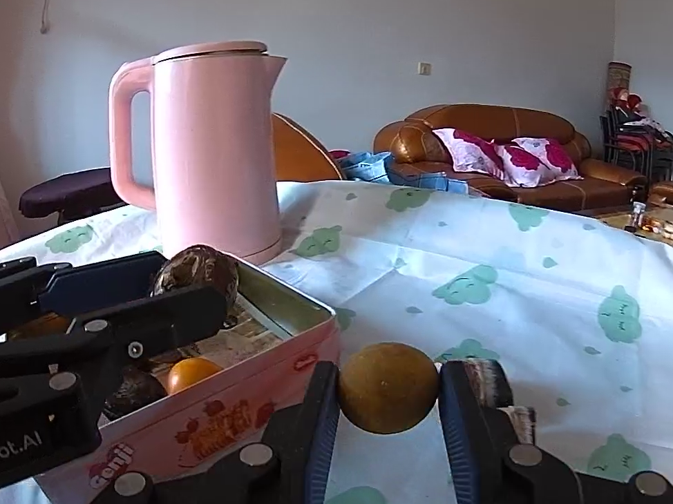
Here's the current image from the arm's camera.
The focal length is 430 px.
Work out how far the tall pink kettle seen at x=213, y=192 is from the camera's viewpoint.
38.4 centimetres or so.
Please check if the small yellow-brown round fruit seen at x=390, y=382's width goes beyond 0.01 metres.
yes
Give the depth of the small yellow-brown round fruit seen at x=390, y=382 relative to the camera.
Looks like 10.8 centimetres.
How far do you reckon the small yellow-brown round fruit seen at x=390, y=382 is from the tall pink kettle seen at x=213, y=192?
33.8 centimetres or so.
